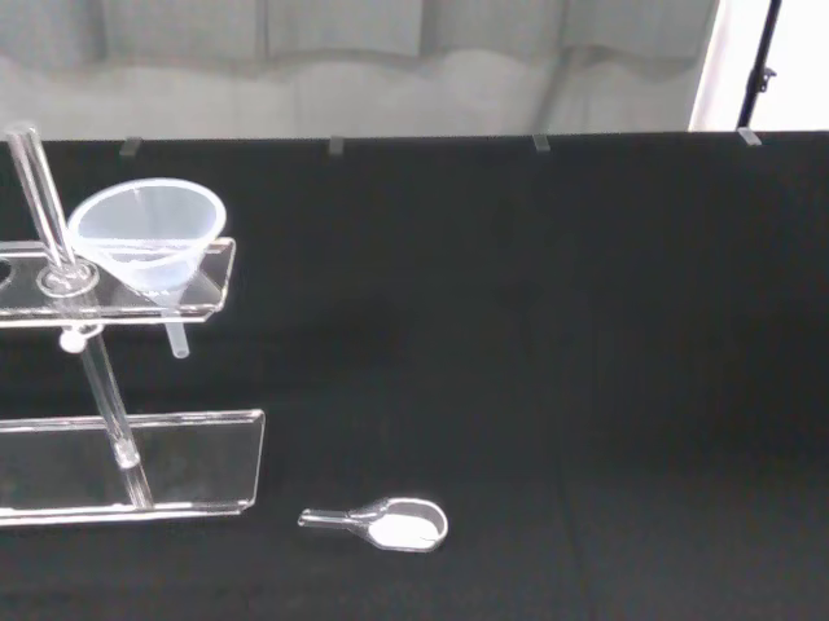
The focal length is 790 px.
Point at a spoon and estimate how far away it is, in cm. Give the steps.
Location: (382, 523)
Endpoints: (298, 524), (448, 524)
Span in the image = 448 - 298 = 150 px
True span ~ 10.9 cm
Depth = focal length * true span / span in the image = 790 * 10.9 / 150 = 57.4 cm
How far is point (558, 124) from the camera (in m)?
1.429
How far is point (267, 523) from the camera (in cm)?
57.4
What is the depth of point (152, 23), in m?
1.254
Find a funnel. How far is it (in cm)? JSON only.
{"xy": [147, 236], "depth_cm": 50.7}
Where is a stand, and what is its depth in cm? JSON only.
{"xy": [117, 458], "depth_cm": 61.2}
